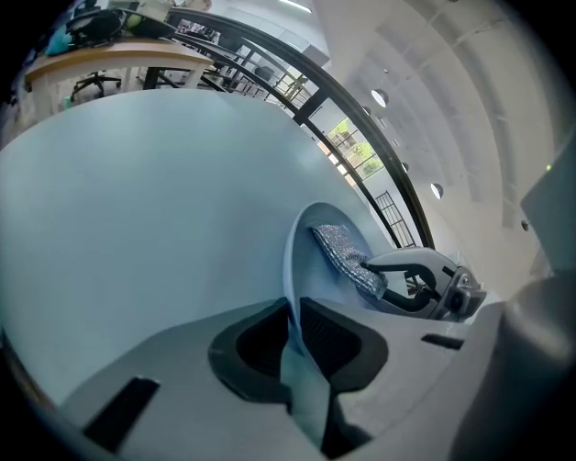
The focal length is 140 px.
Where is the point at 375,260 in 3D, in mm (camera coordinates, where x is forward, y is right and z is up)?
(157, 112, -38)

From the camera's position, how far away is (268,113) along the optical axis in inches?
14.01

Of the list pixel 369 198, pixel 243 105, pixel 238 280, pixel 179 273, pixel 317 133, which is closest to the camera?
pixel 179 273

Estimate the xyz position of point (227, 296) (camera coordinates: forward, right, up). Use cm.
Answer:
(9.9, -4.8, -5.2)

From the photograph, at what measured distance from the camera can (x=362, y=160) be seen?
17.863 ft

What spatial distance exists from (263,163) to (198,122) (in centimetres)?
12.3

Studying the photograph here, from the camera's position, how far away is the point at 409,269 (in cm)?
13.5

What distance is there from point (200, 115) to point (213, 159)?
4.41 inches

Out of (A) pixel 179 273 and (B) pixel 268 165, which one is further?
(B) pixel 268 165

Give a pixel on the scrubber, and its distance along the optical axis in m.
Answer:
(347, 260), 0.172 m

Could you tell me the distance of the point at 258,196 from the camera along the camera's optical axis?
173 mm

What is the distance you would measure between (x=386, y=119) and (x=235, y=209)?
23.494 feet

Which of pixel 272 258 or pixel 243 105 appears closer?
pixel 272 258

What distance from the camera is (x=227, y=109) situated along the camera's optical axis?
0.220 metres

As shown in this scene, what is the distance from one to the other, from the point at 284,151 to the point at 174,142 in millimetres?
221

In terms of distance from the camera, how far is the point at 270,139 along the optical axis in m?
0.274

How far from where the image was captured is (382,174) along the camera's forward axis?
17.149 ft

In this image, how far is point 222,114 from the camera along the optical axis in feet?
0.665
